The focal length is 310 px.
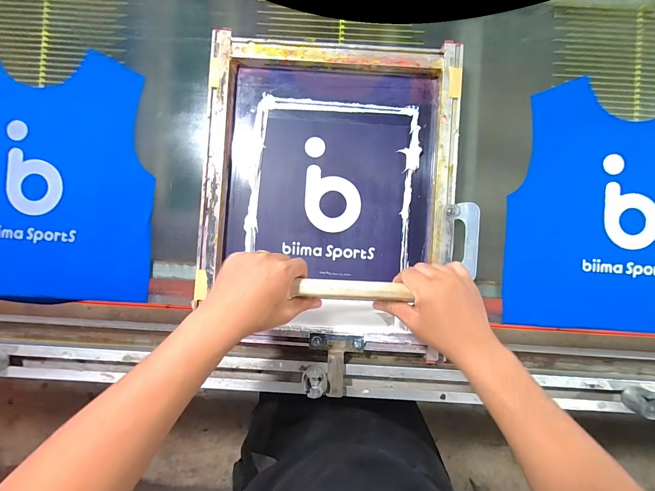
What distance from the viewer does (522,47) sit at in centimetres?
51.0

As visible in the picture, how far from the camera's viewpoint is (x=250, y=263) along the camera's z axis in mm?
348

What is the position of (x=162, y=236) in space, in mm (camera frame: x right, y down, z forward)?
(-271, -15, 513)

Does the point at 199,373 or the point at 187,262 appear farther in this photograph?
the point at 187,262

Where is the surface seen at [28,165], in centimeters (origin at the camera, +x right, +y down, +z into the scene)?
(-50.0, -13.5, 52.0)

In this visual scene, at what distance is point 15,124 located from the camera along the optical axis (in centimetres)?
52.2

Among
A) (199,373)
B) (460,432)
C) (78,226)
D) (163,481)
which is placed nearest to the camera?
(199,373)

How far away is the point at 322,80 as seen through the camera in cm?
51.1

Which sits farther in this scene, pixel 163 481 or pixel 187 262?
pixel 163 481

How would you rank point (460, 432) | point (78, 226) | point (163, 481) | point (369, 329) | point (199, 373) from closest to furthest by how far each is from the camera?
1. point (199, 373)
2. point (369, 329)
3. point (78, 226)
4. point (460, 432)
5. point (163, 481)

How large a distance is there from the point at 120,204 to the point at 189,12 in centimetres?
35.7

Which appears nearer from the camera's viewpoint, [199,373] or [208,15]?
[199,373]

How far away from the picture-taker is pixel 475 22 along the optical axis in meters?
0.563

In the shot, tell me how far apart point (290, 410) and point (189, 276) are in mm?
286

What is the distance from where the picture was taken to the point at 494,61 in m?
0.526

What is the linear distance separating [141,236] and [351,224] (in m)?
0.428

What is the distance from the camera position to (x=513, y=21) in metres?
0.513

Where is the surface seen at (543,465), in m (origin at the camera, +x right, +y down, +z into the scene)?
(0.189, 0.193, 0.273)

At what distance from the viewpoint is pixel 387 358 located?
511 mm

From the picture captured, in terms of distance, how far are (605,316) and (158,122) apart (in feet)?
2.667

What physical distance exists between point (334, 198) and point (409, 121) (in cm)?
17.9

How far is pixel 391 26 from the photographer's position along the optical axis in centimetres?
52.3

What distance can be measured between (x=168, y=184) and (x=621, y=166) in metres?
0.739
